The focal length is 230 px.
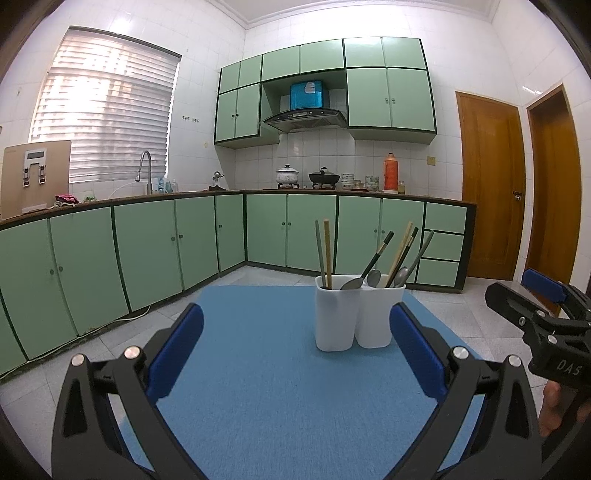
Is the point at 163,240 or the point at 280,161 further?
the point at 280,161

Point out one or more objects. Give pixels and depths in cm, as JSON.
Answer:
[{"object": "white twin-compartment holder", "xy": [352, 317], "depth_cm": 35.4}, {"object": "blue mat", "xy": [280, 387], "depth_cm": 28.3}]

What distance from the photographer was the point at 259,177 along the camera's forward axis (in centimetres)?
273.2

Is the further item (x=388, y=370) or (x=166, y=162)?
(x=166, y=162)

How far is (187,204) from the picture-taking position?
1.542 m

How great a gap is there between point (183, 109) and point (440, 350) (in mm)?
2612

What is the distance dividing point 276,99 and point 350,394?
2.844 metres

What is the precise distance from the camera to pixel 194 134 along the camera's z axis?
208.1cm

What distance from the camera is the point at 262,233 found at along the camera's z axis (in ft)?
7.338

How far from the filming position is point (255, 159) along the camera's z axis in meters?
2.708

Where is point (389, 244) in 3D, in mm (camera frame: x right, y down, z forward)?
(763, 13, 1773)

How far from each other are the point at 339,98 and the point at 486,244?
231.8 centimetres

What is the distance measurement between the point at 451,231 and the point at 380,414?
1.775 meters

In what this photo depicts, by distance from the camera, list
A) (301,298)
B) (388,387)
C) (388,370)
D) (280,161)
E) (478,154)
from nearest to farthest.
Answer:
1. (388,387)
2. (388,370)
3. (301,298)
4. (478,154)
5. (280,161)

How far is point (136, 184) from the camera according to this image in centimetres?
153.4

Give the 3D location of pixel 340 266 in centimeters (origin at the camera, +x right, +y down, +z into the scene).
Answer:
(38.4, 20.4, 199.1)

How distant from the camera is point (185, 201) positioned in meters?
1.519

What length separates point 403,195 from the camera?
5.396ft
